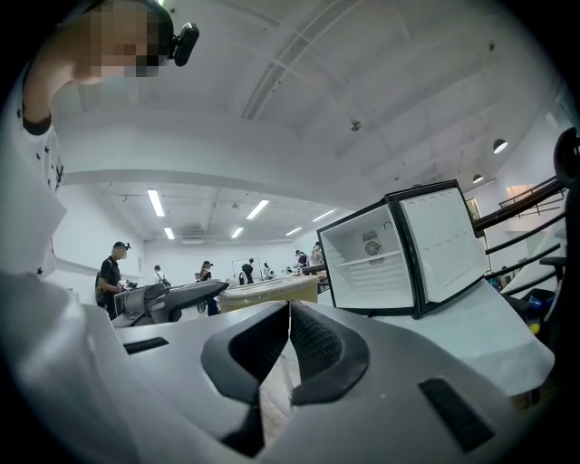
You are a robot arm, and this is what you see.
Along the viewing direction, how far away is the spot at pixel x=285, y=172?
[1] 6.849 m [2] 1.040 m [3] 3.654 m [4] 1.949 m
[4]
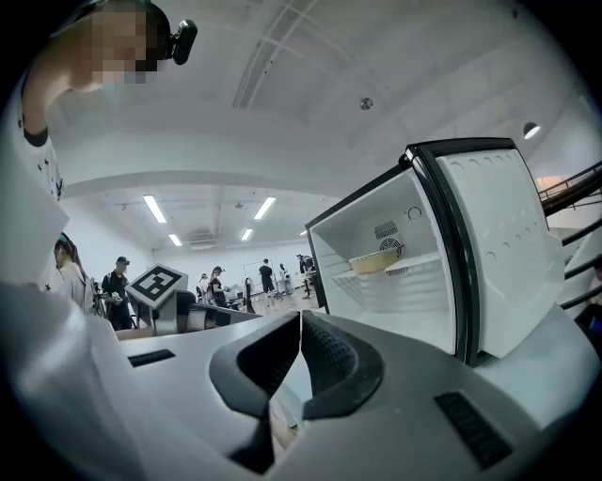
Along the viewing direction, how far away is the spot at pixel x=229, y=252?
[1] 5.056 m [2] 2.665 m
[1]
